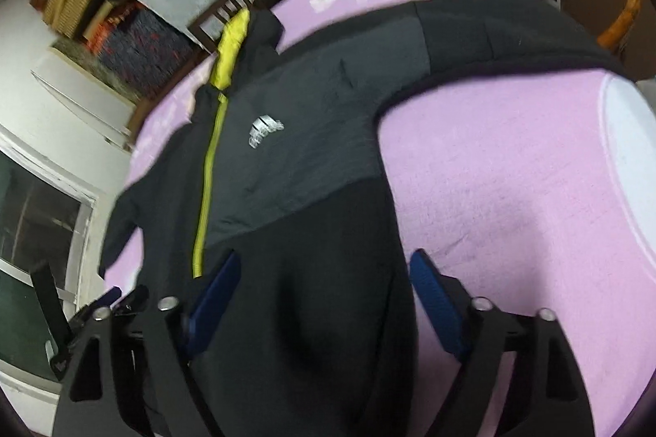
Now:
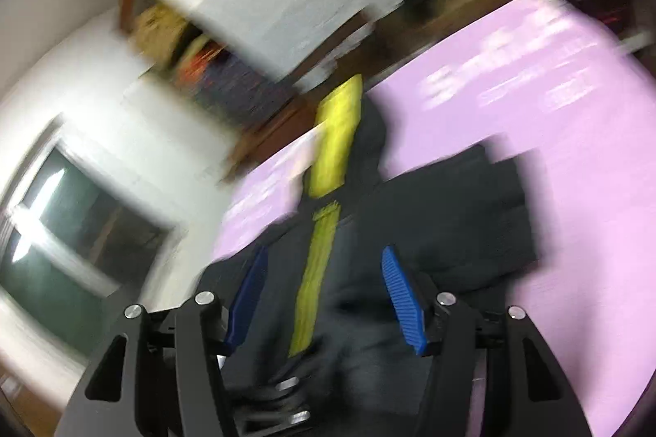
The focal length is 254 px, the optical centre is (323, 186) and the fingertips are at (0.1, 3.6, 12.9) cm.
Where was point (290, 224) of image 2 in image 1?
[189, 127]
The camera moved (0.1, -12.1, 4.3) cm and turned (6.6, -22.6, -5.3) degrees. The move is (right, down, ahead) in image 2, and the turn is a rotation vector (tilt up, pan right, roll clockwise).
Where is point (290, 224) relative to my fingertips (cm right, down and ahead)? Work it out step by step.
In image 1: (189, 127)
Lens distortion: too large to triangulate
Estimated depth ~ 37.1 cm
Right of the camera ~ -5.0 cm
Down from the camera ~ 5.6 cm
Offset = (right, down, depth) - fingertips = (-5.0, 5.6, 37.1) - (0.1, 3.6, 12.9) = (-5.1, 2.0, 24.2) cm
Between the fingers? no
